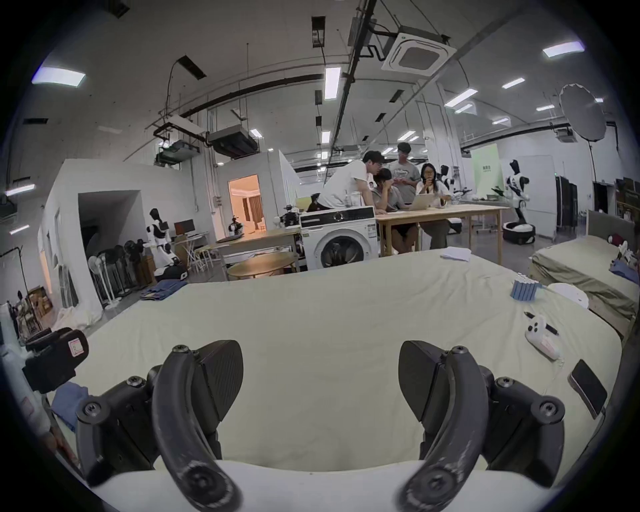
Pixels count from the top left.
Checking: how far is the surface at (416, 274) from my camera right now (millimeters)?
Roughly 723 mm from the viewpoint.
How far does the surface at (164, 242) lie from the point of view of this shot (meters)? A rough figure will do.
Approximately 2.91 m.
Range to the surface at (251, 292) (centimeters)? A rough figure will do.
I'd estimate 82 cm.
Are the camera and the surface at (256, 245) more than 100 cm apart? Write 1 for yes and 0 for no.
1
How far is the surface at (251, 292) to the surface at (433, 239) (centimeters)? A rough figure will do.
About 216 cm.
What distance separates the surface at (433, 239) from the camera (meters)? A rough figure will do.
It's roughly 2.07 m from the lens.
